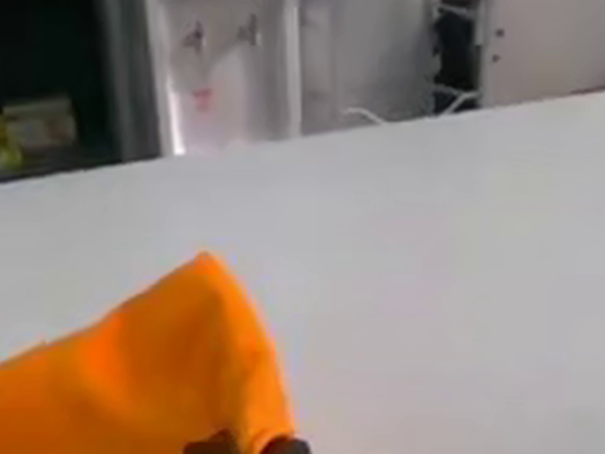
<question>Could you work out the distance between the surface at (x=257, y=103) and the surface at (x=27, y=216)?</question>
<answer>Around 1141 mm.</answer>
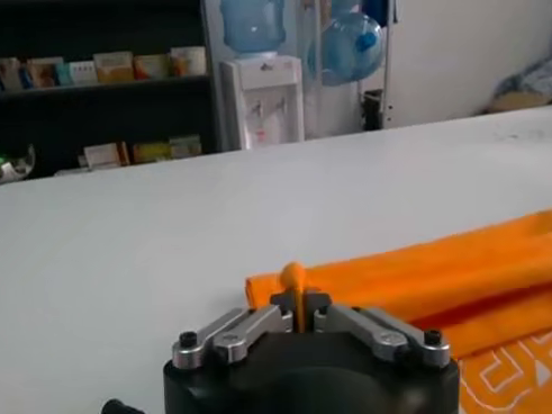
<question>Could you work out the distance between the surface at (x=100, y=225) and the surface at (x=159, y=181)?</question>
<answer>Around 136 mm.</answer>
